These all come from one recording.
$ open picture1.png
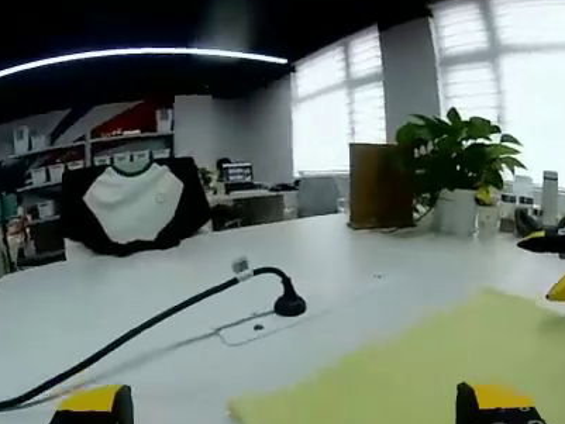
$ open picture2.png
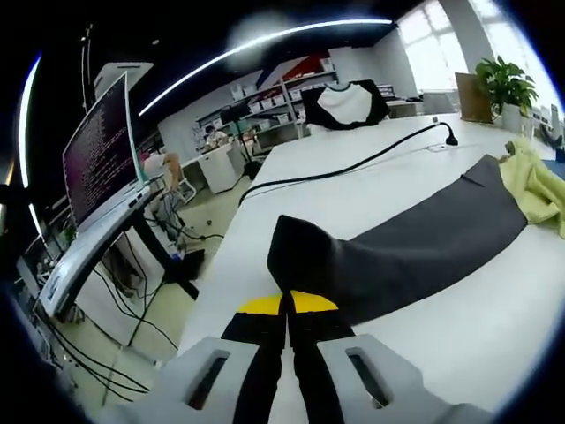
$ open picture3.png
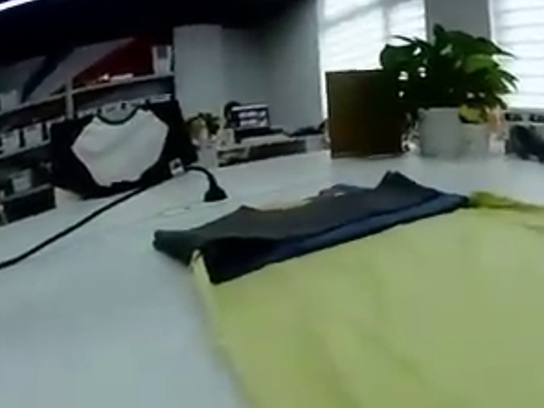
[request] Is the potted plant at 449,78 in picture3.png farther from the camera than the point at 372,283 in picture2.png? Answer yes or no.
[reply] yes
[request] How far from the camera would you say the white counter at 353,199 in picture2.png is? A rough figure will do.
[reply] around 10 inches
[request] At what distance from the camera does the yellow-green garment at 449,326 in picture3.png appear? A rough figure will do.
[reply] around 6 inches
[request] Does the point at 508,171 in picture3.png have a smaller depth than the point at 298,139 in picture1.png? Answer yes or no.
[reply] yes
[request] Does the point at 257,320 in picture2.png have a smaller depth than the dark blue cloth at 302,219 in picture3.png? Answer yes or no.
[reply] yes
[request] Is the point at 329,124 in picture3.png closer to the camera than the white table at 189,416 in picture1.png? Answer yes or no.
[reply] no
